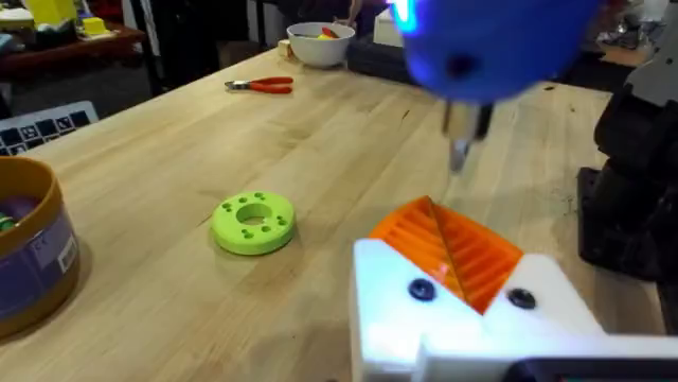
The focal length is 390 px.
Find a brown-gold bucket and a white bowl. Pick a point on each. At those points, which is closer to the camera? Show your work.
Brown-gold bucket: pixel (27, 255), depth ≈ 28.3 cm
White bowl: pixel (318, 42), depth ≈ 80.5 cm
Depths: 28.3 < 80.5
Answer: brown-gold bucket
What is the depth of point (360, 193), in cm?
48.6
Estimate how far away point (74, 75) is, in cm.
330.4
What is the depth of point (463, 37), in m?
0.071
